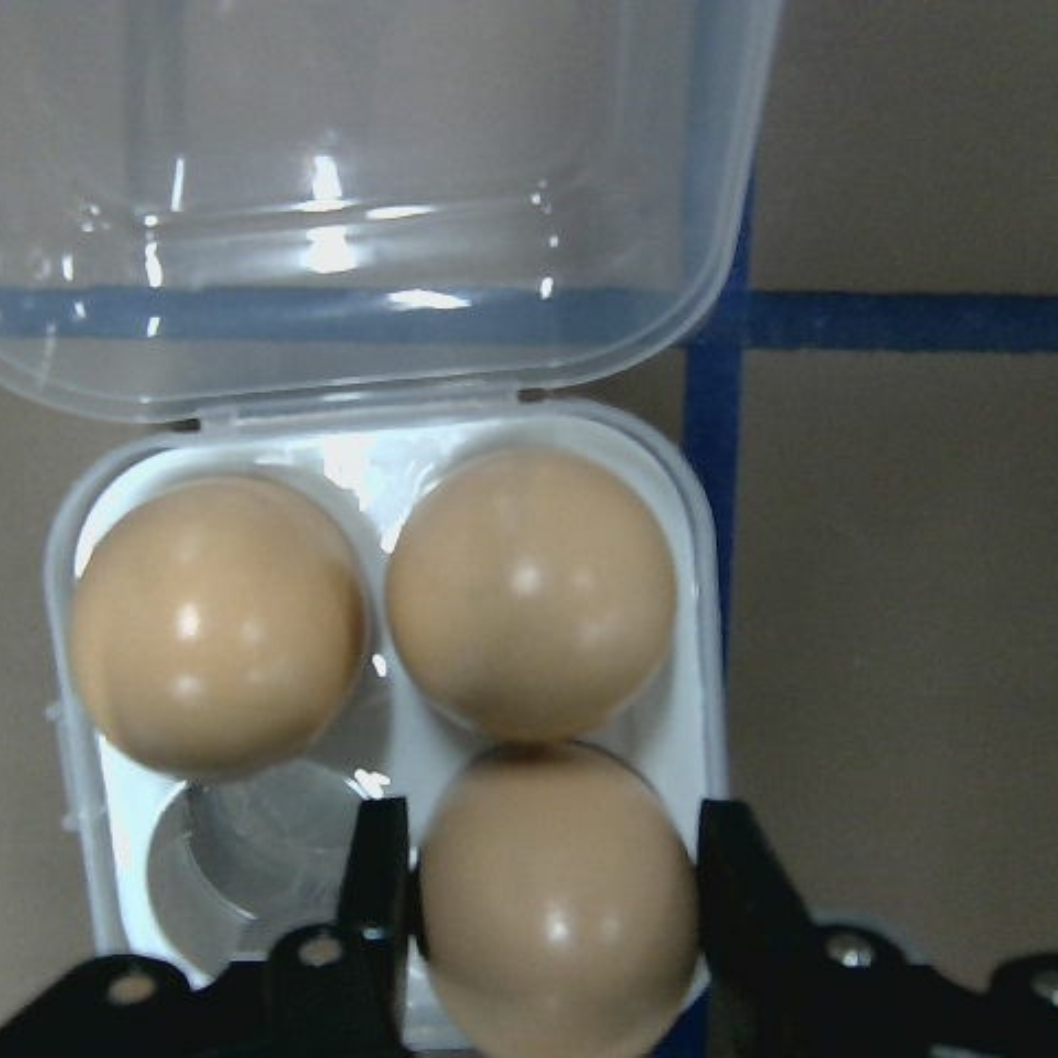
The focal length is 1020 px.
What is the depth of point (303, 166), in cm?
18.0
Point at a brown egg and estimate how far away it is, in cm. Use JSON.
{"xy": [552, 860], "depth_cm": 13.9}
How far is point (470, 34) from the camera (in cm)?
17.6
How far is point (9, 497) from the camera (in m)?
0.19
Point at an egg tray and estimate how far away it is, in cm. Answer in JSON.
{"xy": [190, 893], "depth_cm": 18.0}
